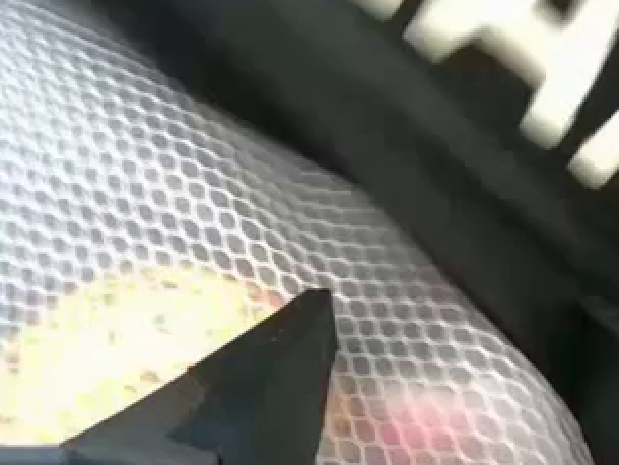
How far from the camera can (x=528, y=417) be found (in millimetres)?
103

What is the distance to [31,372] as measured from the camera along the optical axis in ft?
0.376

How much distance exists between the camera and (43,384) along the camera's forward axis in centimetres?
11.4

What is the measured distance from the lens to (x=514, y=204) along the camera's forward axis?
11.3cm

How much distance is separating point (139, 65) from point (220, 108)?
1.9 centimetres

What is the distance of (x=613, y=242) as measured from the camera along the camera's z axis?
0.111 m

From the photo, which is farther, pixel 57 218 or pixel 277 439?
pixel 57 218

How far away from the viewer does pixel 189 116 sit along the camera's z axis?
0.134 m

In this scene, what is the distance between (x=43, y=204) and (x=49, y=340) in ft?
0.084

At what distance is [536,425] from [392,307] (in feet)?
0.102

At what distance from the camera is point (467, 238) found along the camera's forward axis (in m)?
0.117

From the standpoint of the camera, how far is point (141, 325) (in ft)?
0.384

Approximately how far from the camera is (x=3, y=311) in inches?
4.69

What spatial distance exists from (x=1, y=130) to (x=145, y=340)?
0.052 metres

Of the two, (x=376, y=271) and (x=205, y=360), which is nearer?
(x=205, y=360)

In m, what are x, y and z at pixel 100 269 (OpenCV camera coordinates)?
(-0.036, 0.006, 0.122)

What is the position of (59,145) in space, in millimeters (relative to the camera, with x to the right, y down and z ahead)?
(-47, -17, 131)

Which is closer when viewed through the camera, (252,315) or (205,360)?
(205,360)

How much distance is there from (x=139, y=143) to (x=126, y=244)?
0.021 m

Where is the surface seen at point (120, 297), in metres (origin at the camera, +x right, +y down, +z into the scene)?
(-0.032, 0.011, 0.119)

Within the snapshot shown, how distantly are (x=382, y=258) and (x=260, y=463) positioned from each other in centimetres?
5.8
